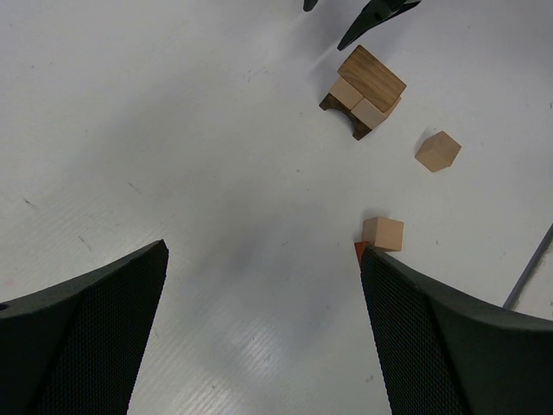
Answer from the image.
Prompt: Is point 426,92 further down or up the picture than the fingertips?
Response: In the picture, point 426,92 appears further up.

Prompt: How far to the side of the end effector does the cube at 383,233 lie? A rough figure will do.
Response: 11 centimetres to the right, roughly.

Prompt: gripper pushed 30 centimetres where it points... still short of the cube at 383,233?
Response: no

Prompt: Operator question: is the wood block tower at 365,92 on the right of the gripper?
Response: yes

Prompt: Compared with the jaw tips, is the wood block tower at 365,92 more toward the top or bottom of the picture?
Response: The wood block tower at 365,92 is nearer the top of the picture than the jaw tips.

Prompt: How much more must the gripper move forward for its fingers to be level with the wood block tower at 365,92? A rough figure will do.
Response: About 20 centimetres along the axis.

